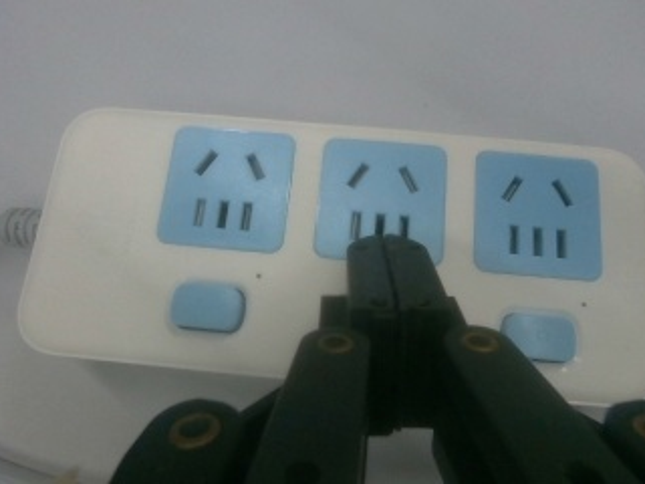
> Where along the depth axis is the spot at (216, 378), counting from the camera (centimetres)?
14.1 centimetres
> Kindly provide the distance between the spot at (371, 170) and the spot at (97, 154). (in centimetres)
7.7 centimetres
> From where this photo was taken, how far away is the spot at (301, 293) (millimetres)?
109 millimetres
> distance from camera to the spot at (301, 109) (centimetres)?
16.0 centimetres
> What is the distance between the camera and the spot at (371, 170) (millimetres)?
120 millimetres
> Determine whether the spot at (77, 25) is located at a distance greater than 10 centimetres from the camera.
yes
